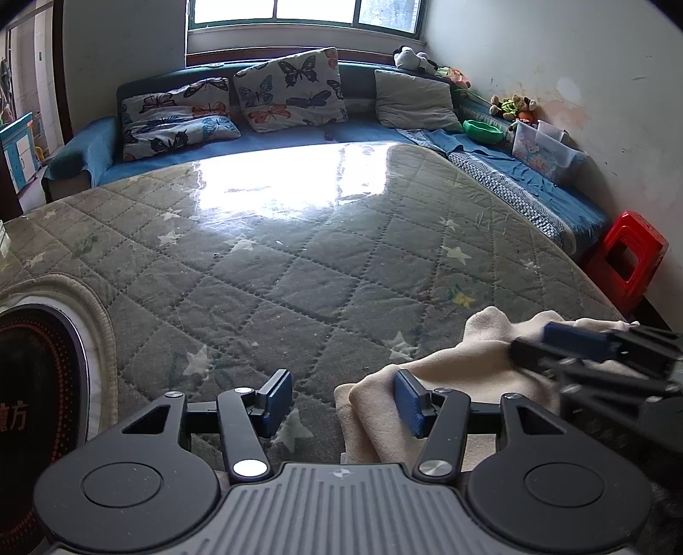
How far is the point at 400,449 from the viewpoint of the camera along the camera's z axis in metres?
0.124

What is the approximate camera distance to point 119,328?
0.602 ft

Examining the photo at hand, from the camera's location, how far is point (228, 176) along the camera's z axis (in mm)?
348

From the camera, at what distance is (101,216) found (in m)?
0.276

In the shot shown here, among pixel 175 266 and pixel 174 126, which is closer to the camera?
pixel 175 266

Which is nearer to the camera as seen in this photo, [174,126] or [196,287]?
[196,287]

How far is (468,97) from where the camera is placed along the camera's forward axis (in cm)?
189.6

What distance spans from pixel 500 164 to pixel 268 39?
1.955 m

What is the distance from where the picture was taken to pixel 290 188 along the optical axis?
13.25 inches

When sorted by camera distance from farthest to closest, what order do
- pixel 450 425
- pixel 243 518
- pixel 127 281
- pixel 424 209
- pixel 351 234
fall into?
pixel 424 209 > pixel 351 234 > pixel 127 281 > pixel 450 425 > pixel 243 518

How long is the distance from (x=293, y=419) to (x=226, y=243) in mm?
167

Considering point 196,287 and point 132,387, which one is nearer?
point 132,387

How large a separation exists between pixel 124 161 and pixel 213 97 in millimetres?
588

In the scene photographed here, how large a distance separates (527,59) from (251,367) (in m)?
2.499

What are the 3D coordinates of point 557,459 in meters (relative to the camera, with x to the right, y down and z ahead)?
(0.049, 0.037, 0.054)

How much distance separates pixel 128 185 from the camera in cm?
32.8

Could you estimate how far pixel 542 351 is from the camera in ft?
0.532

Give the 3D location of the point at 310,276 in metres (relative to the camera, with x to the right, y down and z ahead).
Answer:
(-0.025, -0.017, 0.240)

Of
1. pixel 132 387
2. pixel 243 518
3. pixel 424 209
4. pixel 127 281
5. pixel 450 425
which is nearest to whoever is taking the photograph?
pixel 243 518

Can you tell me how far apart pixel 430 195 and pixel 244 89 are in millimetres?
1601

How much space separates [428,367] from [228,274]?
0.529ft

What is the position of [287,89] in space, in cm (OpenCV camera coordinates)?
(-31.1, -117.1, 145.8)

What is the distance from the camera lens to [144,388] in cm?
15.8
